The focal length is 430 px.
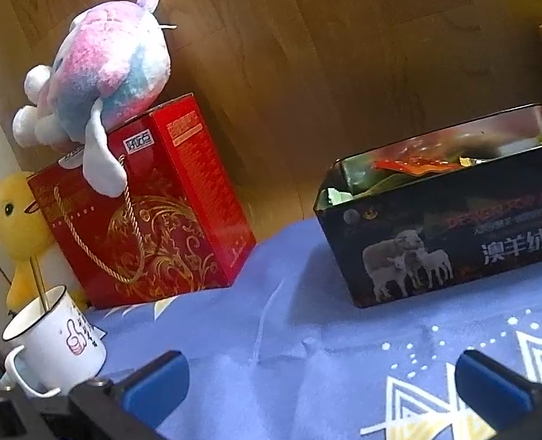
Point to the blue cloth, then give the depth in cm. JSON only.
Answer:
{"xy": [316, 337], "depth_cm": 29.2}

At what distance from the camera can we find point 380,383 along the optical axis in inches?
9.01

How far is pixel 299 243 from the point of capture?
1.445 ft

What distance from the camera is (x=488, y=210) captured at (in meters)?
0.251

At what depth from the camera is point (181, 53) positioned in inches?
18.49

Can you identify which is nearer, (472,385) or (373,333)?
(472,385)

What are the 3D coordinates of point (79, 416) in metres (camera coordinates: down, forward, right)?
(0.044, 0.084, -0.046)

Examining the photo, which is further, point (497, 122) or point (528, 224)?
point (497, 122)

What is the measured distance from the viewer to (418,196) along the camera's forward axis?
0.261 m

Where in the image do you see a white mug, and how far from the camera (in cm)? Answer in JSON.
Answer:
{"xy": [57, 342], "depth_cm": 35.7}

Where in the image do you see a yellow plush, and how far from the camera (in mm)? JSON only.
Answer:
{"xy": [16, 228], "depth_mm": 468}

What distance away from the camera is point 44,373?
0.357 m

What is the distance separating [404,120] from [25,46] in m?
0.522

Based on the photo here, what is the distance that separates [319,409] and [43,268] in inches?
16.07

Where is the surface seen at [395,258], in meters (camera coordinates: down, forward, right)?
(0.026, 0.282, 0.085)

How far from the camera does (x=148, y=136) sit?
389 mm

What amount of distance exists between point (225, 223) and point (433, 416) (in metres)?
0.317

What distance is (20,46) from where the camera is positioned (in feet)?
1.632

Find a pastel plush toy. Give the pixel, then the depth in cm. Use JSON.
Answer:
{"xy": [100, 74], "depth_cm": 34.8}

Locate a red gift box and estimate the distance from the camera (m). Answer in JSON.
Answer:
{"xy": [145, 205], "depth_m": 0.424}

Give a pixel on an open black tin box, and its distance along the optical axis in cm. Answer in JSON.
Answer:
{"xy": [464, 228], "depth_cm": 26.1}

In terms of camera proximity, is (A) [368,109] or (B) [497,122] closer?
(B) [497,122]

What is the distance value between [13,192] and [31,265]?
0.107 m
